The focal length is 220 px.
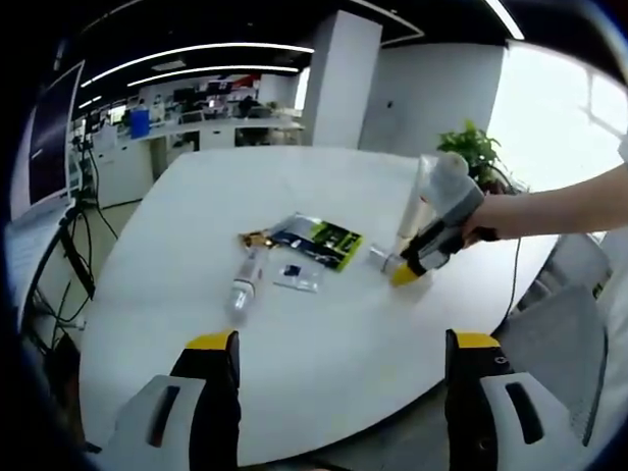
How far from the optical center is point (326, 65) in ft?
6.790

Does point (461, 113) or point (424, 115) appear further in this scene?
point (424, 115)

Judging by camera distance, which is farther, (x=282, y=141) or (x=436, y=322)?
(x=282, y=141)

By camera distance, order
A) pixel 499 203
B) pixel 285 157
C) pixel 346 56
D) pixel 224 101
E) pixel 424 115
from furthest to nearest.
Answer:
pixel 224 101 > pixel 424 115 > pixel 346 56 > pixel 285 157 > pixel 499 203

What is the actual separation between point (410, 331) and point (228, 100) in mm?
5281

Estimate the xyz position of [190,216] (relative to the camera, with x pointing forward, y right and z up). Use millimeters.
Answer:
(418, -274, 42)

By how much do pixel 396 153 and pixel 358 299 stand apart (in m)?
3.149

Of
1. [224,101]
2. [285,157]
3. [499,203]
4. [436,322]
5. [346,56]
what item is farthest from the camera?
[224,101]

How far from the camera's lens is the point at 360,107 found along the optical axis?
2556 mm

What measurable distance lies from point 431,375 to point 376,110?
3691 millimetres

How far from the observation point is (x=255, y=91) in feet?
14.428

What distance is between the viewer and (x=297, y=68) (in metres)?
4.324

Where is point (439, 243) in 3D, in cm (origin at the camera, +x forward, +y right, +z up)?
(23.6, 15.6, -0.9)

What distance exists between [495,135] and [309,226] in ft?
8.156

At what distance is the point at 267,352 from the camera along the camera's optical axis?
0.208 metres

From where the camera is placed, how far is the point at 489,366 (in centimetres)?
5.3

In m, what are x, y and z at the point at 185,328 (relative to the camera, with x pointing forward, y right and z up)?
(0.211, -0.161, -0.110)

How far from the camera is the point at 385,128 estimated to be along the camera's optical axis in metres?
2.949

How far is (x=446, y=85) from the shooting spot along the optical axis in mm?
1858

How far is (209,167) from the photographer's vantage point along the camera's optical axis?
0.707 m

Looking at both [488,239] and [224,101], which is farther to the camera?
[224,101]

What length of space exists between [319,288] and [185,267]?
0.214 meters

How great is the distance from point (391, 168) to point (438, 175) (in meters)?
0.843
